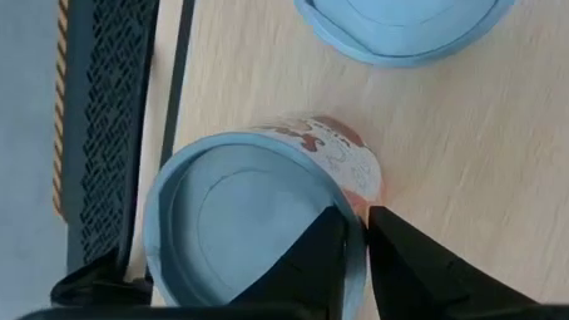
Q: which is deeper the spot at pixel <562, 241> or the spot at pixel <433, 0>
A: The spot at pixel <562, 241> is farther.
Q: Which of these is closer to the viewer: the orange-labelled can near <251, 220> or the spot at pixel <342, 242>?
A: That would be the spot at pixel <342, 242>.
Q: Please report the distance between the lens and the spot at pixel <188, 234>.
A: I'd estimate 0.126 meters.
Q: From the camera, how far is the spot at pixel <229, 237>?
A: About 0.122 meters.
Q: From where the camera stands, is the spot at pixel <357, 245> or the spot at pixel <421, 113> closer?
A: Looks like the spot at pixel <357, 245>.
